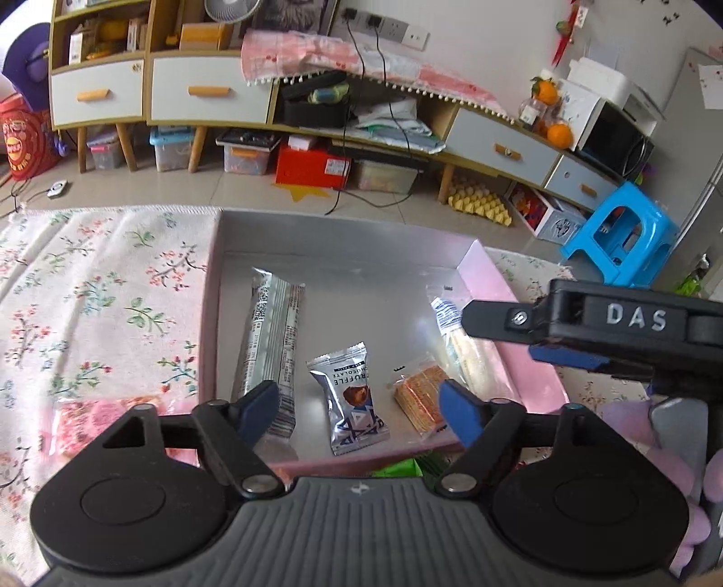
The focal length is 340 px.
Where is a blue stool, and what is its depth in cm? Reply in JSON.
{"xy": [633, 266], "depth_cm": 94.8}
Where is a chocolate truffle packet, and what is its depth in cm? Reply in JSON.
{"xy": [340, 371], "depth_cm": 20.1}
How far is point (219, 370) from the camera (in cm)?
19.2
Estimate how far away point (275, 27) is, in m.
0.781
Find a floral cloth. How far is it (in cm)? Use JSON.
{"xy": [272, 56], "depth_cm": 68.6}
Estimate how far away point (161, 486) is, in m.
0.052
